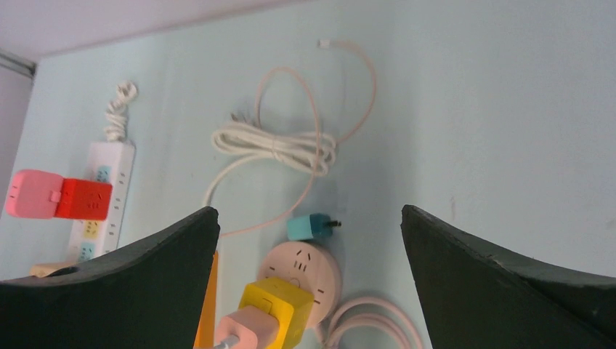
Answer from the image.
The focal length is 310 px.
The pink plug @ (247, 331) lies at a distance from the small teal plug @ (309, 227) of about 130 millimeters.
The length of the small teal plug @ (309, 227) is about 65 millimeters.
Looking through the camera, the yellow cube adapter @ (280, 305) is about 306 millimeters away.
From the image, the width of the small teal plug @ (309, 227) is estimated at 30 millimeters.
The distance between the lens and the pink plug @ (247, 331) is 268 millimeters.
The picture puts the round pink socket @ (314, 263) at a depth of 363 millimeters.
